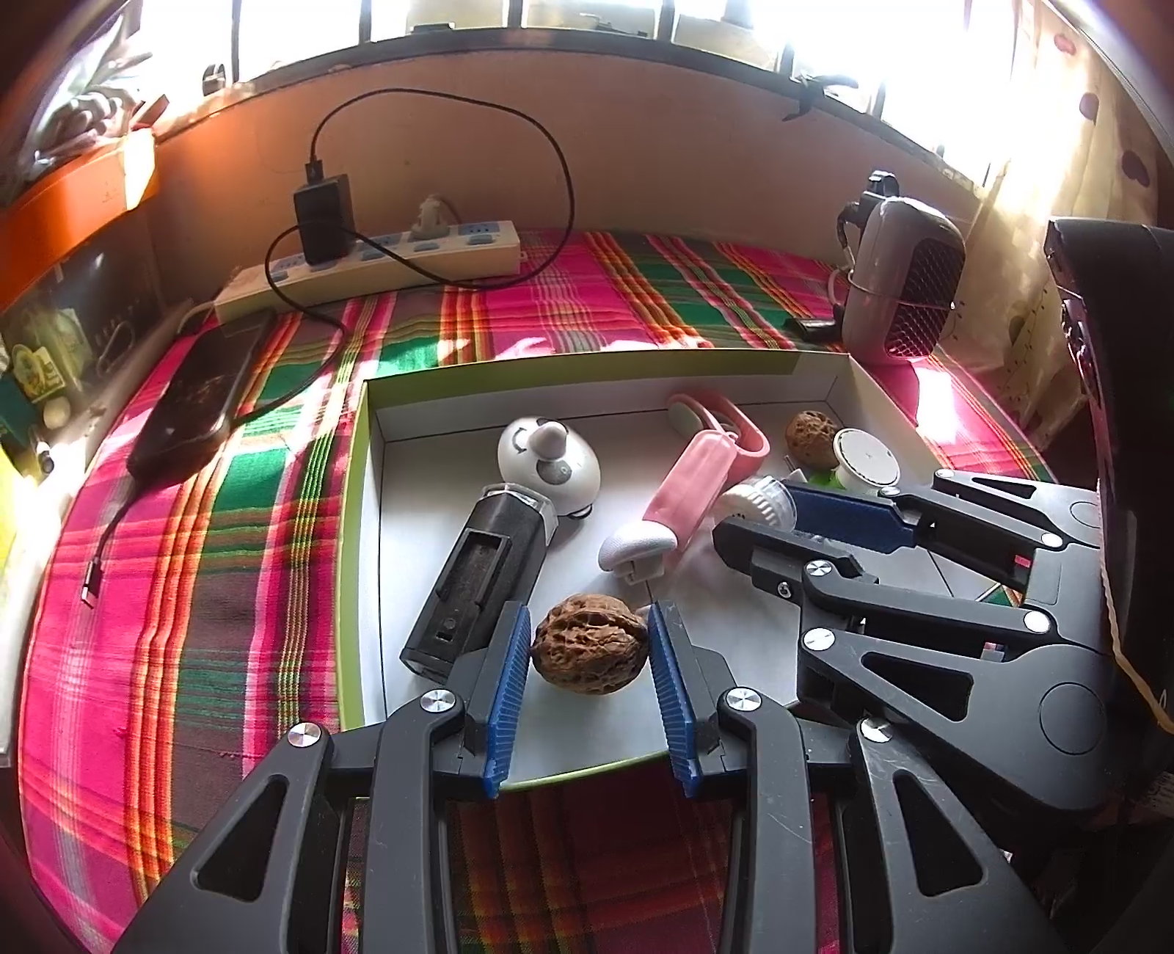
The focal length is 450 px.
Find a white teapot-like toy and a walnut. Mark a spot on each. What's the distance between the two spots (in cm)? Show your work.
White teapot-like toy: pixel (544, 455), depth ~ 15.7 cm
Walnut: pixel (588, 647), depth ~ 10.4 cm
Gap across the image ~ 5.3 cm
Depth gap = 15.7 - 10.4 = 5.3 cm
Straight-line distance = sqrt(gap across the image**2 + depth gap**2) = sqrt(5.3**2 + 5.3**2) = 7.5 cm
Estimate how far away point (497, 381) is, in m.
0.175
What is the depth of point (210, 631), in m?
0.121
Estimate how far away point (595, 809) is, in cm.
10.6
